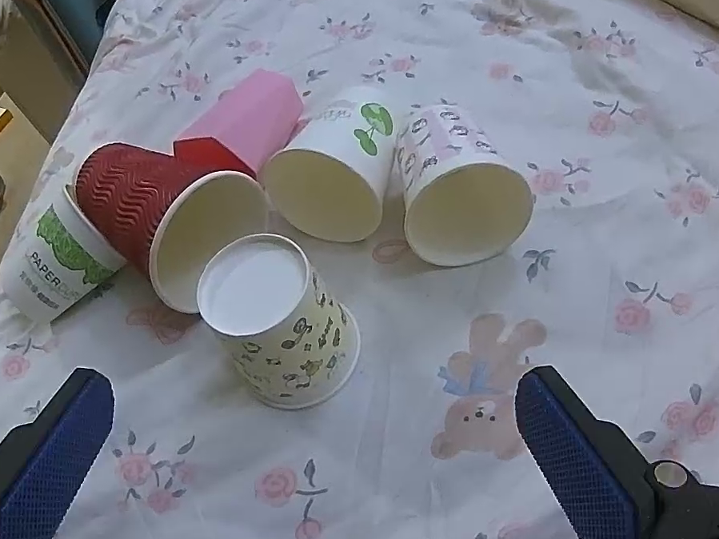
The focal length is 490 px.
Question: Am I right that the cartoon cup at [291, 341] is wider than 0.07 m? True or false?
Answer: false

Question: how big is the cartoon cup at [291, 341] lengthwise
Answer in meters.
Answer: 0.091 m

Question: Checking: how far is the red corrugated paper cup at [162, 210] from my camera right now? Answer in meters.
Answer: 0.247 m

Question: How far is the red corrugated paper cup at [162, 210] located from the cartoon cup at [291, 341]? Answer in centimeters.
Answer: 9.8 cm

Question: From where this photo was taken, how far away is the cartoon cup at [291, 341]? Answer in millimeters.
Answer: 208 mm

